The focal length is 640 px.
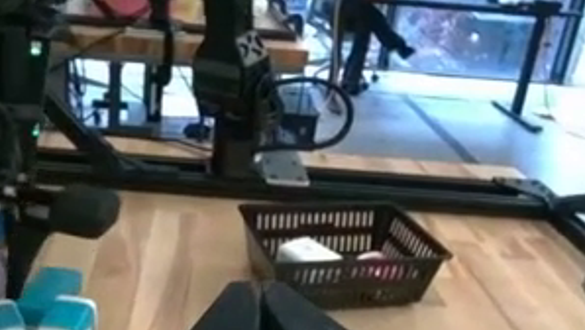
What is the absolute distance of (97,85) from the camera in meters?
2.918

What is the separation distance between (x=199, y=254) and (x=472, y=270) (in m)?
0.261

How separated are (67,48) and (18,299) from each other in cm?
127.8

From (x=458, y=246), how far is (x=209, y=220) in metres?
0.257

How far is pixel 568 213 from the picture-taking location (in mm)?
752

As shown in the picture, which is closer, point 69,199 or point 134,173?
point 69,199

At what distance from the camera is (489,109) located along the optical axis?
4.410 meters

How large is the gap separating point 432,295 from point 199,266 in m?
0.206

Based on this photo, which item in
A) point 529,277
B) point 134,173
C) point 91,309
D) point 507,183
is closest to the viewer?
point 91,309

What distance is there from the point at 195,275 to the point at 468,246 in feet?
0.966

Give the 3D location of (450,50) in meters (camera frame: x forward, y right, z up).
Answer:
(4.493, 1.030, 0.756)

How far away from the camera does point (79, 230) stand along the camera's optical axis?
43.2 cm

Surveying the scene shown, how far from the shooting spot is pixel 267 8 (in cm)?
207.2

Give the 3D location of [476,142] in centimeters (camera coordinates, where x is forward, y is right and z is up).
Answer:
(370.8, 99.5, 11.7)

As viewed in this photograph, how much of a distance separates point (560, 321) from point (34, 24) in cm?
47.9

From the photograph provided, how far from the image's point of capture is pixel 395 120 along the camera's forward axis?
391.0 centimetres

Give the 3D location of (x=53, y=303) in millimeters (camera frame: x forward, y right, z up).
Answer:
(448, -175, -102)

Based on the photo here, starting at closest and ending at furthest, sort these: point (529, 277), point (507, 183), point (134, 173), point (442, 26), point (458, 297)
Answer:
point (458, 297) → point (529, 277) → point (134, 173) → point (507, 183) → point (442, 26)

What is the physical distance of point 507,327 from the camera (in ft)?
1.772

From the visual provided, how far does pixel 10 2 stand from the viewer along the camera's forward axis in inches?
15.57

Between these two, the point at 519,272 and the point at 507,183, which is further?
the point at 507,183

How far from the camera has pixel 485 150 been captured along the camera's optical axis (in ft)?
11.746

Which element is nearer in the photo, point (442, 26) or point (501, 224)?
point (501, 224)
